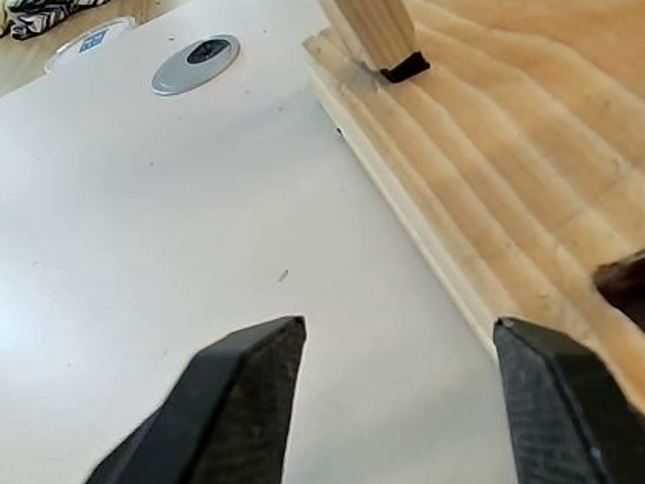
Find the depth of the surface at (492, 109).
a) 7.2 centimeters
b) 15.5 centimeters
b
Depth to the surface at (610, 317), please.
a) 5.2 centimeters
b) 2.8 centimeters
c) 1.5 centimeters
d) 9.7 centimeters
d
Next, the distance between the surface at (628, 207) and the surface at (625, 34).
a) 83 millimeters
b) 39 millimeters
a
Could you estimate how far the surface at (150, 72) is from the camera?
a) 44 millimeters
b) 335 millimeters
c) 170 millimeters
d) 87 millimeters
b
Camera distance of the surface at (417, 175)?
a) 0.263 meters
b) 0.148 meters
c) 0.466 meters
b
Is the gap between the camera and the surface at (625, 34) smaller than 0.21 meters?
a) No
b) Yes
b
